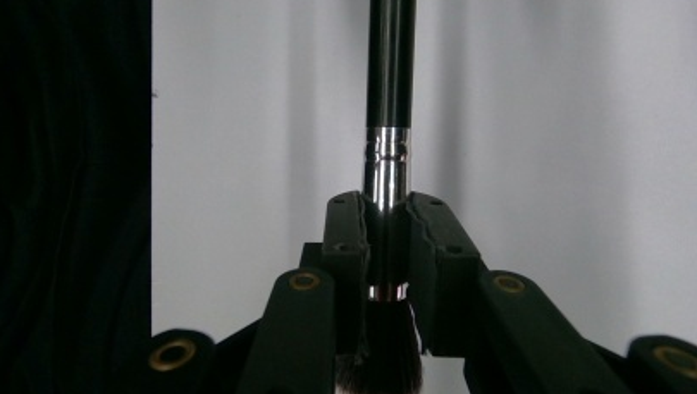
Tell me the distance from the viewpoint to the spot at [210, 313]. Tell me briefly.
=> The distance from the camera to the spot at [210, 313] is 7.0 inches.
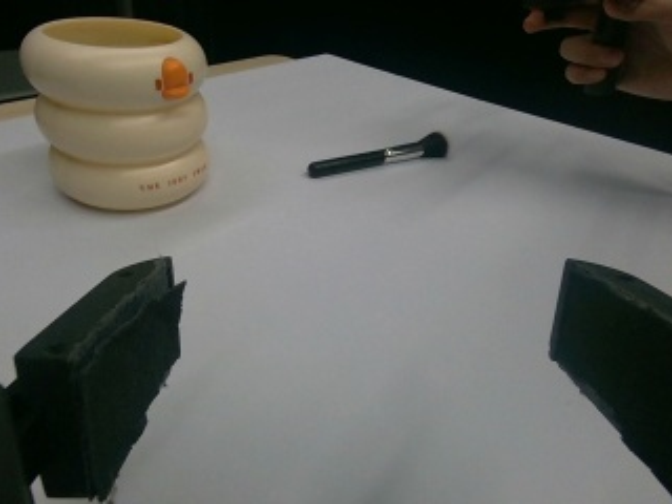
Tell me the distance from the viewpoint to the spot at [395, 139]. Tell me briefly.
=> The distance from the camera to the spot at [395, 139] is 17.7 inches.
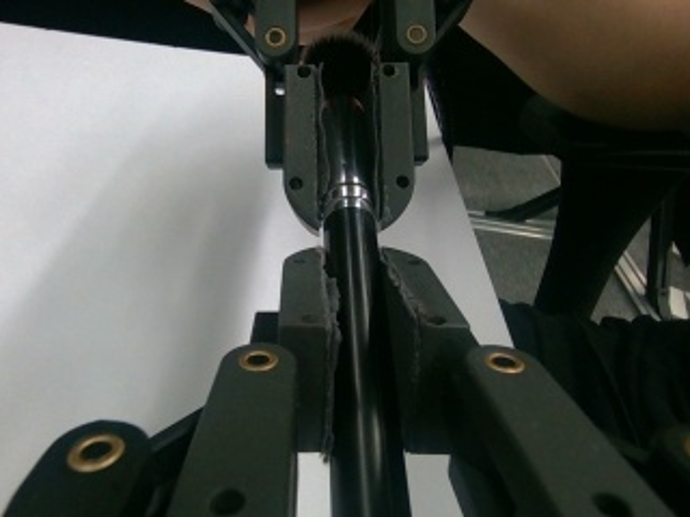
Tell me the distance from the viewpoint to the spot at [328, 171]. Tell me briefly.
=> The distance from the camera to the spot at [328, 171] is 3.9 inches.
